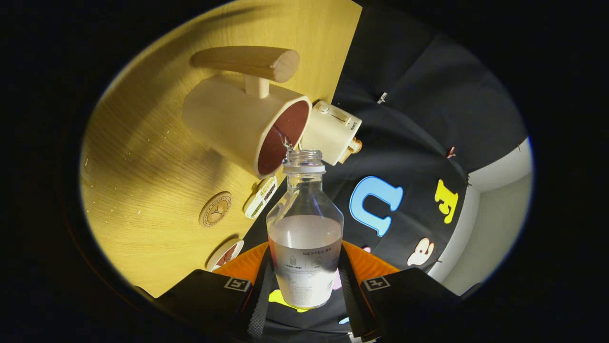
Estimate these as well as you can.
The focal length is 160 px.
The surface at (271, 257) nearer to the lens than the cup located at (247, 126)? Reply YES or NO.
NO
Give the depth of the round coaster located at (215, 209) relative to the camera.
around 244 mm
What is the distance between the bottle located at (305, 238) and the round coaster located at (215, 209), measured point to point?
around 225 mm
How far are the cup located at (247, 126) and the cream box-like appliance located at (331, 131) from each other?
around 373 mm
